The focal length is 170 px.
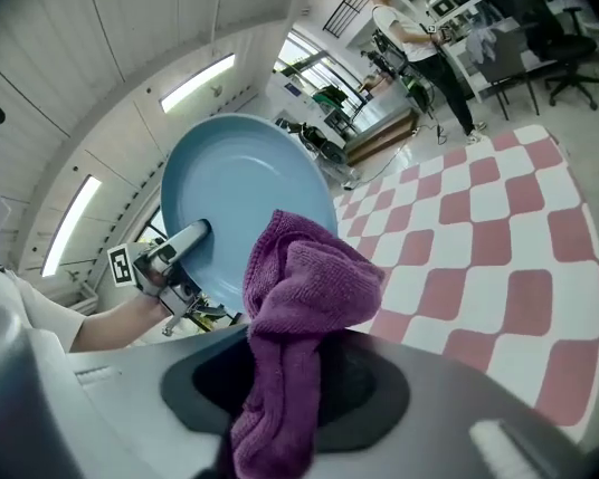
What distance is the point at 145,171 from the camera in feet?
7.204

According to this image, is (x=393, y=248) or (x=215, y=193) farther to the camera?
(x=393, y=248)

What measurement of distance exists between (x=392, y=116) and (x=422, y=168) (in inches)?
125.86

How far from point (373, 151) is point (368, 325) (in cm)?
324.6

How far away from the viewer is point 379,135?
2.683 metres

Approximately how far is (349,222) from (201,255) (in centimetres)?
48.4

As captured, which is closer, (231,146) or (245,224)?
(231,146)

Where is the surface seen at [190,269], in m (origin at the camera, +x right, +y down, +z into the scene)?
(-0.170, 0.047, 0.232)

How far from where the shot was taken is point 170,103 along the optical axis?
1.287m

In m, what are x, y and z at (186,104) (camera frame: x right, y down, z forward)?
(-1.790, -2.222, 1.964)

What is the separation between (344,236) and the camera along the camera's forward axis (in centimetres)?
55.3

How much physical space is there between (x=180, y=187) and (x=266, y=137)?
14.6 cm

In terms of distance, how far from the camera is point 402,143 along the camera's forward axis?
2.184m

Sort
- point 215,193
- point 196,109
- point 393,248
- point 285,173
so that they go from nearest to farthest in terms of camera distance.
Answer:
point 285,173 → point 215,193 → point 393,248 → point 196,109

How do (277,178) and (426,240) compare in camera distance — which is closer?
(277,178)

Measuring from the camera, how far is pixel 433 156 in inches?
60.29

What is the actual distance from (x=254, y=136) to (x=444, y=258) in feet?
1.121

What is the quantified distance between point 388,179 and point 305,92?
5233mm

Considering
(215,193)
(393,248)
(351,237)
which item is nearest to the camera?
(215,193)

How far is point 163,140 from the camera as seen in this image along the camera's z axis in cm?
211.8

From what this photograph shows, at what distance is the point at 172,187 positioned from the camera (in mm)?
194

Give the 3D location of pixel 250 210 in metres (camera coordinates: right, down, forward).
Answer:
(-0.058, -0.035, 0.195)

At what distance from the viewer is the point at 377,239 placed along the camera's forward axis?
1.384ft
